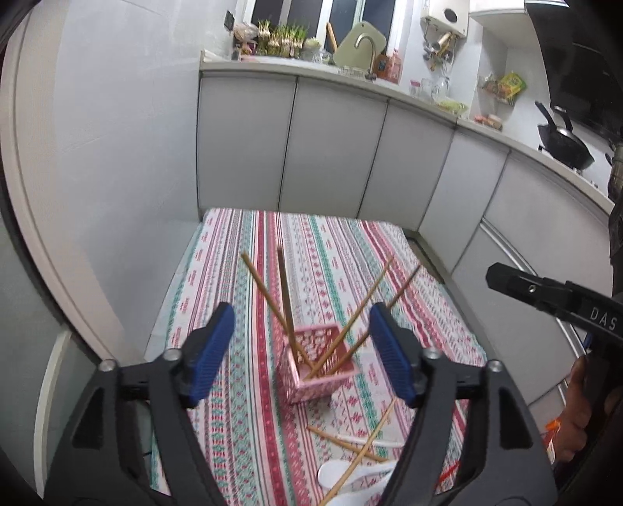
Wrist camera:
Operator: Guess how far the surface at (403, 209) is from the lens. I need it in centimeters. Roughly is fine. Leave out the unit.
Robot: 122
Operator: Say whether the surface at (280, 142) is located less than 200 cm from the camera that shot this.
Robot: Yes
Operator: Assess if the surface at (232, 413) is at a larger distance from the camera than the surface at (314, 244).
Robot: No
